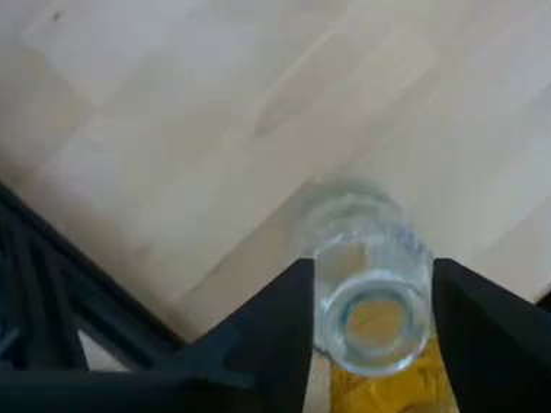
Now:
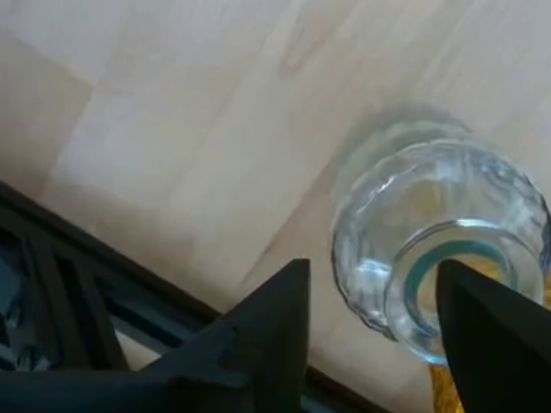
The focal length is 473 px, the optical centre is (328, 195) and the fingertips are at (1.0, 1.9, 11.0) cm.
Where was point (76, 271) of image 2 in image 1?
[45, 259]
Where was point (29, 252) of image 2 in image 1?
[7, 235]
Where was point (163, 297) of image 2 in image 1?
[112, 295]
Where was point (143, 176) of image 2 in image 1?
[119, 190]
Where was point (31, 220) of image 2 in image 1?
[9, 208]
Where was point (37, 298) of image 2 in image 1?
[11, 277]
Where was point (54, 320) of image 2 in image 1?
[25, 300]
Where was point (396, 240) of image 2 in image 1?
[337, 281]
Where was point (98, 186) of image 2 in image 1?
[76, 191]
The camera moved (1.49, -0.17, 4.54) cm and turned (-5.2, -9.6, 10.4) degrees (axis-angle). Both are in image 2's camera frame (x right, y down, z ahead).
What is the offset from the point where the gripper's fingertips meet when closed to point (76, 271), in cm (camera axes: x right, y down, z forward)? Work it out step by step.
Same point in image 1: (45, 259)
Lens distortion: small
Without the rotation = (45, 259) rotated by (5.2, 9.6, -10.4) degrees = (156, 251)
Disparity in x = 156 - 76 = 80 px
Pixels from centre = 156 - 328 = -172 px
Depth = (focal length · move right - pixels from centre · move ahead) / disparity = (473 · 1.49 - (-172) · 4.54) / 80 = (704.77 - (-780.88)) / 80 = 1485.65 / 80 = 18.6 cm
Right of the camera = (x - centre x) · depth / focal length = (76 - 328) · 18.6 / 473 = -9.9 cm
Down from the camera = (y - centre y) · depth / focal length = (271 - 195) · 18.6 / 473 = 3.0 cm
Offset = (right, down, depth) - fingertips = (-9.9, 3.0, 18.6) - (1.0, 1.9, 11.0) = (-10.9, 1.1, 7.6) cm
Between the fingers? no
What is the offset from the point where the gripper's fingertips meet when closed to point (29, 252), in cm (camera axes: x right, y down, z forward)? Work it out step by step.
Same point in image 1: (7, 235)
Lens distortion: small
Without the rotation = (7, 235) rotated by (5.2, 9.6, -10.4) degrees = (121, 235)
Disparity in x = 121 - 29 = 92 px
Pixels from centre = 121 - 328 = -207 px
Depth = (focal length · move right - pixels from centre · move ahead) / disparity = (473 · 1.49 - (-207) · 4.54) / 92 = (704.77 - (-939.78)) / 92 = 1644.55 / 92 = 17.9 cm
Right of the camera ≈ -11.5 cm
Down from the camera ≈ 2.2 cm
Offset = (right, down, depth) - fingertips = (-11.5, 2.2, 17.9) - (1.0, 1.9, 11.0) = (-12.5, 0.3, 6.9) cm
Between the fingers? no
